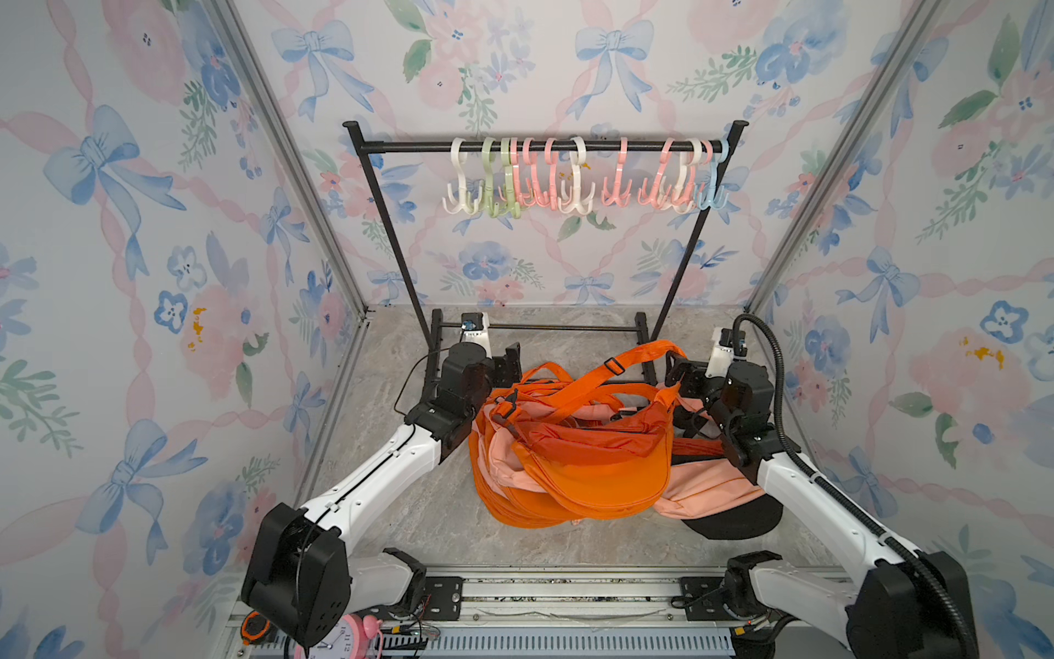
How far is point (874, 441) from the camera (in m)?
0.829
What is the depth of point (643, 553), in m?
0.813
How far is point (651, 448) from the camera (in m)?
0.716
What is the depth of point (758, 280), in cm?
119.5
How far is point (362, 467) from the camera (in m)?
0.499
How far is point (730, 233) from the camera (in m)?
1.066
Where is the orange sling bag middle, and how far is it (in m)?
(508, 510), 0.832 m
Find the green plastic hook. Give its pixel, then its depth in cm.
(489, 147), 66.4 cm
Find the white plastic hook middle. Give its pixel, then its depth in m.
(577, 149), 0.665 m
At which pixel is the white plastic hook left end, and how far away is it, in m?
(467, 202), 0.735 m
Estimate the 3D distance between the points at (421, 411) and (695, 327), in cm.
88.5
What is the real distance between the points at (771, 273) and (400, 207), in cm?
101.2
